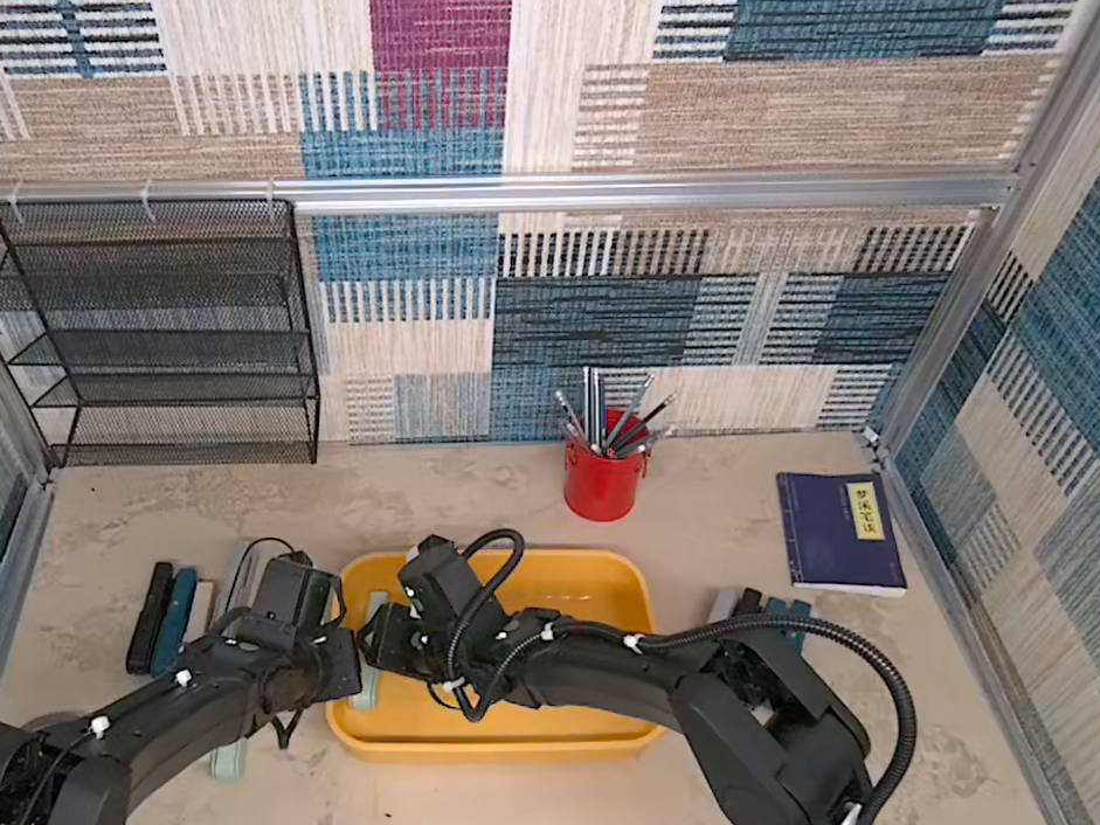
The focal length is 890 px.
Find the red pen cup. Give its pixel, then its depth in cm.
(599, 486), 111.5 cm
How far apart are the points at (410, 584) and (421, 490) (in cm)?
41.4
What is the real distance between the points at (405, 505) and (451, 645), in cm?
42.1
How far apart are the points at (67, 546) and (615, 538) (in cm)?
70.1
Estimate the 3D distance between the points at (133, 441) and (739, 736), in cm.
95.4
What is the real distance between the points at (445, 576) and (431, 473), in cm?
44.9
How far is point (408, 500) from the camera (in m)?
1.18
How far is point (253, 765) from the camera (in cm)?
94.2
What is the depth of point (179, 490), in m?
1.20
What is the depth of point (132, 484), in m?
1.21
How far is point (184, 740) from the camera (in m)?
0.58
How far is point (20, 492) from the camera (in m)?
1.25
